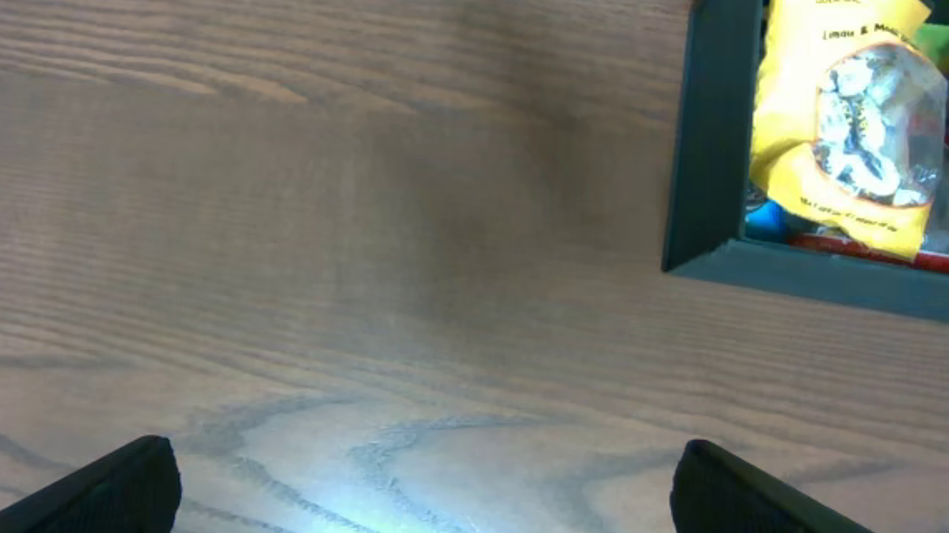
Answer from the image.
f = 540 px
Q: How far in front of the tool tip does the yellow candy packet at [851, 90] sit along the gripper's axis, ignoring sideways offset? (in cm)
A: Depth-wise, along the approach, the yellow candy packet at [851, 90] lies in front of the fingers by 20.5 cm.
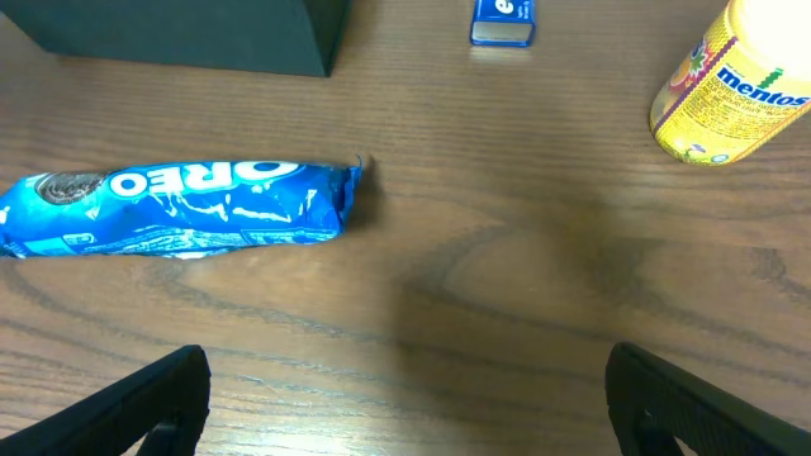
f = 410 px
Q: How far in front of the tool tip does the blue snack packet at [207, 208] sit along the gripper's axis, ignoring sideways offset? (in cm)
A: Depth-wise, along the approach, the blue snack packet at [207, 208] lies in front of the fingers by 9.7 cm.
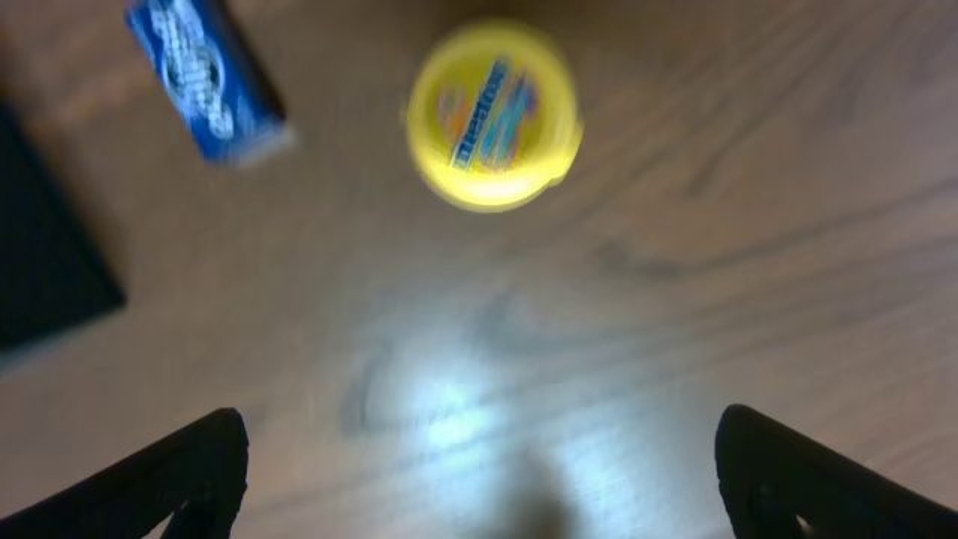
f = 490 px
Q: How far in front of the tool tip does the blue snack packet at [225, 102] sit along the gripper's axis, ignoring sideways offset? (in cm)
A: Depth-wise, along the approach, the blue snack packet at [225, 102] lies in front of the fingers by 16.9 cm.
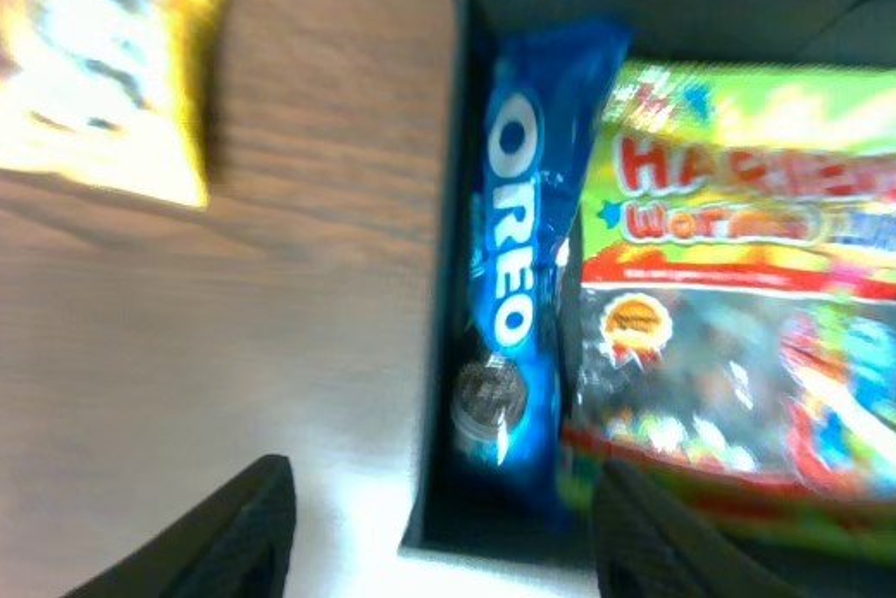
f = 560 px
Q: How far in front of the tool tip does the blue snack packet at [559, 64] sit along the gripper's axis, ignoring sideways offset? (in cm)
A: Depth-wise, along the approach, the blue snack packet at [559, 64] lies in front of the fingers by 13.0 cm.
